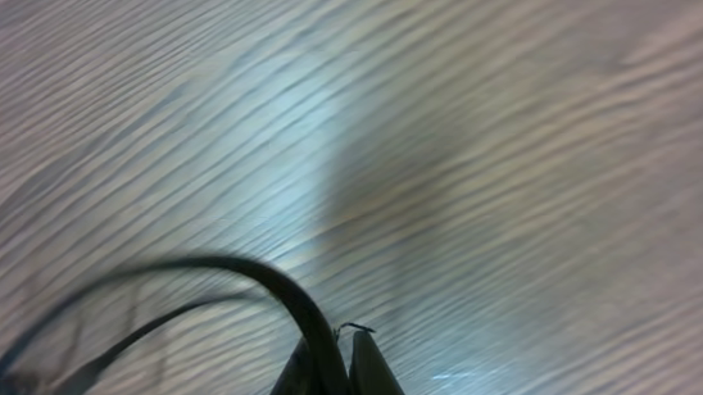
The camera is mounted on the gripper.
distance from camera to pixel (155, 317)? Answer: About 26.8 cm
What's the distance between pixel (191, 246) and pixel (702, 164)? Answer: About 33.2 cm
Is pixel (493, 26) in excess of 16 cm from the lens? Answer: Yes
What's the depth to pixel (191, 246)? Answer: About 26.4 cm
What's the depth to pixel (81, 337)? Answer: About 26.9 cm
I want to know how far pixel (307, 222) is from the camera. Answer: About 26.4 cm
Could you estimate how far pixel (702, 164) is from the camera? Answer: About 26.8 cm
